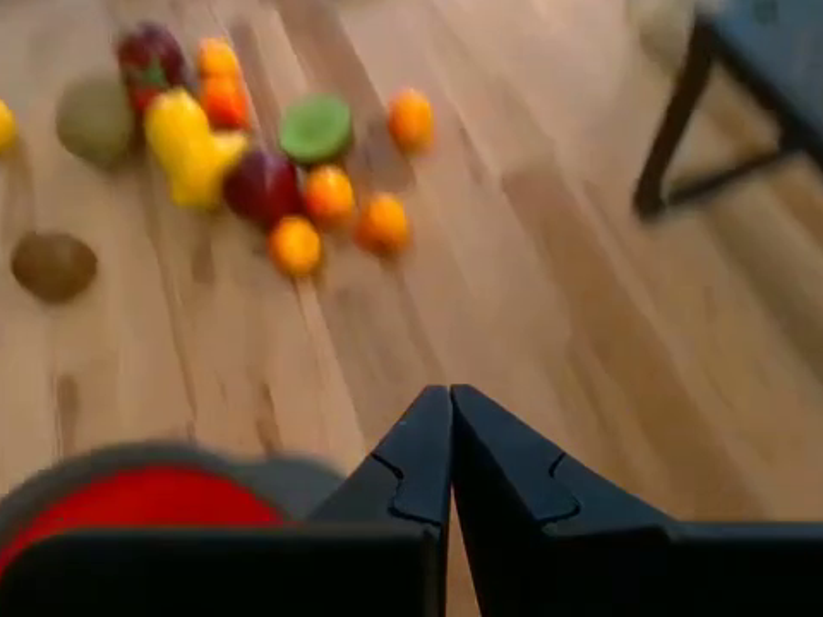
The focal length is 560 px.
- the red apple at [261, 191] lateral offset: left by 9.8 cm
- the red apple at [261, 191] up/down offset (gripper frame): up by 0.5 cm
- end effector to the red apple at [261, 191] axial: 24.3 cm
